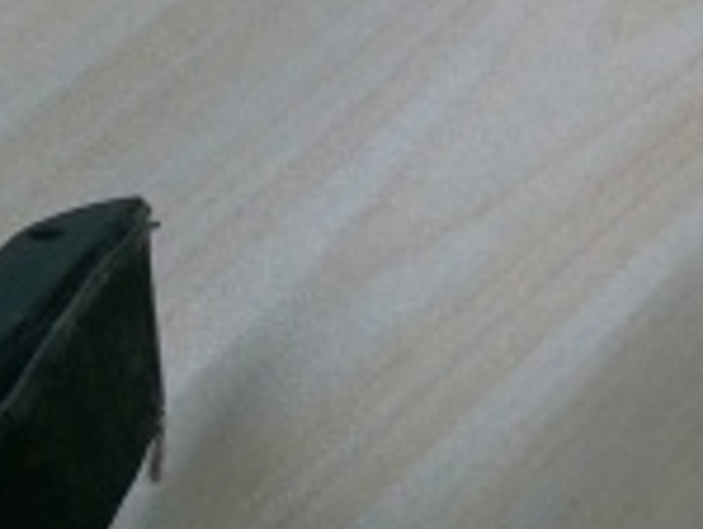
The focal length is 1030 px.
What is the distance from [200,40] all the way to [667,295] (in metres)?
0.068

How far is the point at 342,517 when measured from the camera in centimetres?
11.4

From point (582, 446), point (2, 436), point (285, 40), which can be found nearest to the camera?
point (2, 436)

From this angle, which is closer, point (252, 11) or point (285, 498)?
point (285, 498)

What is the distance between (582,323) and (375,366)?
0.081 ft

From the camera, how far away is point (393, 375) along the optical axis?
4.67 inches

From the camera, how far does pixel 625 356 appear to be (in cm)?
11.7

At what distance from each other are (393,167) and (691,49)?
4.3cm

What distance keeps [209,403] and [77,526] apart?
0.040 meters

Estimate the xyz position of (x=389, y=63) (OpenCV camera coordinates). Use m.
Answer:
(0.005, -0.026, 0.133)

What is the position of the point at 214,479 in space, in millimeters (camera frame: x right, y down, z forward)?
(-14, 23, 116)

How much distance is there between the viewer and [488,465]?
114 millimetres

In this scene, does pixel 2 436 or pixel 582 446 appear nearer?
pixel 2 436

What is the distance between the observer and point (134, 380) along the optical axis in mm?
89

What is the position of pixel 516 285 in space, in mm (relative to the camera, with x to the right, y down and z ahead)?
(20, 2, 121)

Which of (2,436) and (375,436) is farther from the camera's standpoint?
(375,436)

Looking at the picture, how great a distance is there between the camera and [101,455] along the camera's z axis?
0.274 feet

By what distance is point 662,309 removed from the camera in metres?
0.119

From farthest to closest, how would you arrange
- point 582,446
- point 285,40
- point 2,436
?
point 285,40, point 582,446, point 2,436

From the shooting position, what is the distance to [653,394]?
0.380 feet

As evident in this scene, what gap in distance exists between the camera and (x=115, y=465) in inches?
3.43

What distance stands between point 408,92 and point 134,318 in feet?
0.182

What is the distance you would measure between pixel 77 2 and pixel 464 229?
0.199ft
